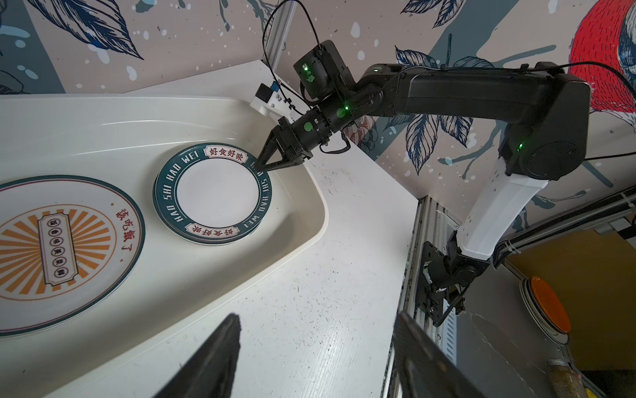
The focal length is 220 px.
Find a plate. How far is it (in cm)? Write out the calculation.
Position in the image: (71, 223)
Opposite edges: (72, 175), (72, 316)
Apparent size = 316 - 175 = 141 px
Actual size ≈ 17.2 cm
Distance from the camera = focal length * actual size / apparent size = 220 * 17.2 / 141 = 26.8 cm
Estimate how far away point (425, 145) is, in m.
0.71
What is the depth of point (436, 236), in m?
0.69
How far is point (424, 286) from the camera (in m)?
0.55
